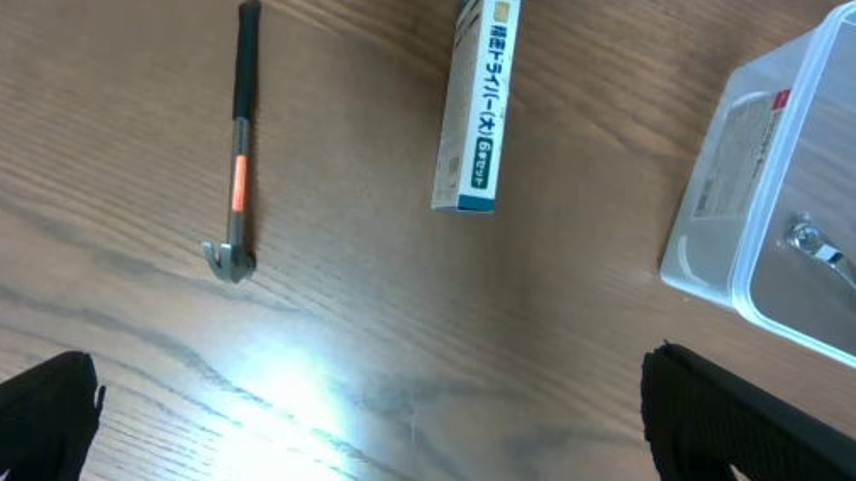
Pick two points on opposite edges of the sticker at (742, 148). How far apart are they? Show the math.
Actual size ≈ 8.3 cm
Edges: (717, 218), (762, 96)
Apparent size = √((762 - 717)² + (218 - 96)²) = 130 px
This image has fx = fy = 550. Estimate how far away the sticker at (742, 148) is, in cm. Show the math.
Depth = focal length · actual size / apparent size = 550 · 8.3 / 130 = 35.1 cm
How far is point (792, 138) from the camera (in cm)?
29.0
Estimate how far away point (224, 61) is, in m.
0.378
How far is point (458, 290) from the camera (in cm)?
37.0
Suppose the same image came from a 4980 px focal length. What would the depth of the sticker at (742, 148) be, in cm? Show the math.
Depth = focal length · actual size / apparent size = 4980 · 8.3 / 130 = 318.0 cm
